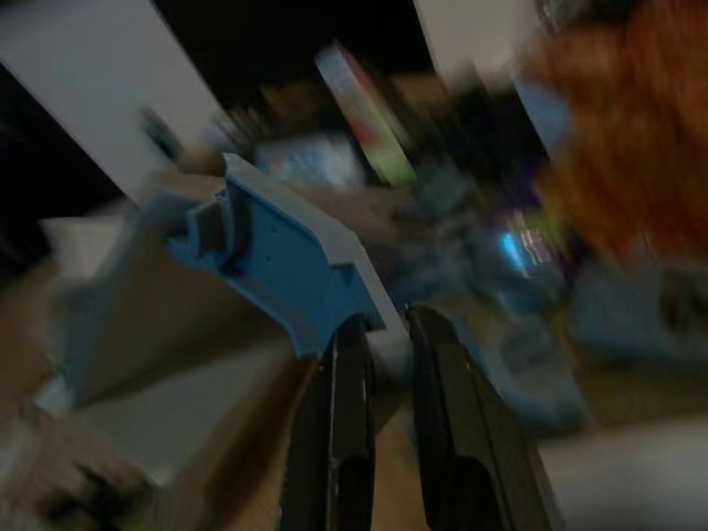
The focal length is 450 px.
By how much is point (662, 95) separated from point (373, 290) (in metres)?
0.192

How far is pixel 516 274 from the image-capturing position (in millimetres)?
251

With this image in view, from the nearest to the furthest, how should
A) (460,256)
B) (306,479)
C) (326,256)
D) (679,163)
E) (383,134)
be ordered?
1. (306,479)
2. (326,256)
3. (679,163)
4. (460,256)
5. (383,134)

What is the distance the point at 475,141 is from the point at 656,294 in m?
0.185

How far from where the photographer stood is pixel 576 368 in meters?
0.212

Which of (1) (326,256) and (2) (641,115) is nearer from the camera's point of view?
(1) (326,256)

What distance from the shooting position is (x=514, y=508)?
0.061m

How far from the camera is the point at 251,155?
1.344ft

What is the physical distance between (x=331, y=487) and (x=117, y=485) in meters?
0.305

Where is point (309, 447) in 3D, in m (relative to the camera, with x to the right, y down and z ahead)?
(-0.007, 0.029, 0.069)

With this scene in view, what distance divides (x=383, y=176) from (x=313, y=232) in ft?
0.809

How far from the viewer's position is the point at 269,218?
14.2cm

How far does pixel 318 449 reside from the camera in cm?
6.8

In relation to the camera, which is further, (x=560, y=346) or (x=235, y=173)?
(x=560, y=346)

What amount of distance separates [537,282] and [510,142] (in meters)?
0.127

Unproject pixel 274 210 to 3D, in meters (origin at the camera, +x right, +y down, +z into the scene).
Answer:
(-0.023, -0.014, 0.133)

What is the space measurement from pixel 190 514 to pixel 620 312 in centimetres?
24.9

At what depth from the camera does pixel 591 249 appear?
0.230 m

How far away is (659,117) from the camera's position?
0.705 feet

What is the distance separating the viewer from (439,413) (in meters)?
0.073

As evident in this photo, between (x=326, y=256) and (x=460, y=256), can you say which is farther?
(x=460, y=256)

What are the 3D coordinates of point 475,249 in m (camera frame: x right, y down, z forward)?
(0.074, -0.006, 0.274)

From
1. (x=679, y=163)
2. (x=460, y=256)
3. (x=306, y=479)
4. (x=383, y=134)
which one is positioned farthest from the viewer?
(x=383, y=134)
